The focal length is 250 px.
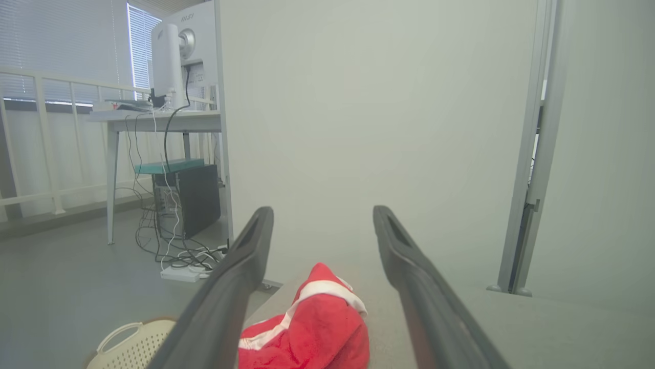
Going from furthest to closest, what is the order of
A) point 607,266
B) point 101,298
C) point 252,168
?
point 101,298 > point 252,168 > point 607,266

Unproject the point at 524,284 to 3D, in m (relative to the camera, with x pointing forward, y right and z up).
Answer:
(0.709, 0.566, -0.301)

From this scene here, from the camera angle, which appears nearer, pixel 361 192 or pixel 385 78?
pixel 385 78

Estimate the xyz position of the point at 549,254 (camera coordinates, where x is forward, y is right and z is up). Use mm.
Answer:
(670, 607, -205)

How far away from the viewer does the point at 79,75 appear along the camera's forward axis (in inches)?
78.75

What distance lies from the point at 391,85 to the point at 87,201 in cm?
264.4

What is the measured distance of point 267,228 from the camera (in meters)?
0.095

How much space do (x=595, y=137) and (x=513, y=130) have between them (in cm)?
18.2

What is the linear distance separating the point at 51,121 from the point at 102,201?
29.25 inches

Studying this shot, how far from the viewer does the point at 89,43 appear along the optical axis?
2.054 metres

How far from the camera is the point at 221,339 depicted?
5.7 cm

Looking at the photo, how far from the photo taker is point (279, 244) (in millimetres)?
1004

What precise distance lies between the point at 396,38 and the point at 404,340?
0.733m

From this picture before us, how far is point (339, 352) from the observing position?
292mm

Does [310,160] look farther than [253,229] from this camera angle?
Yes

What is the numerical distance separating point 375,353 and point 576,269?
2.246 feet

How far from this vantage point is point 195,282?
122.2cm

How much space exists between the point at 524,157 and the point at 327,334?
0.672 meters

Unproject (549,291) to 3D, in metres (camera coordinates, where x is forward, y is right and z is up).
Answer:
(0.684, 0.622, -0.312)

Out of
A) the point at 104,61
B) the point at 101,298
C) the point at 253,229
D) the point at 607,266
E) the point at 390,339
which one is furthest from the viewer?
the point at 104,61

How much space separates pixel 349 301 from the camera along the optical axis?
0.338 meters

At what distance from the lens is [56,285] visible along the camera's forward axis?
120.1 cm
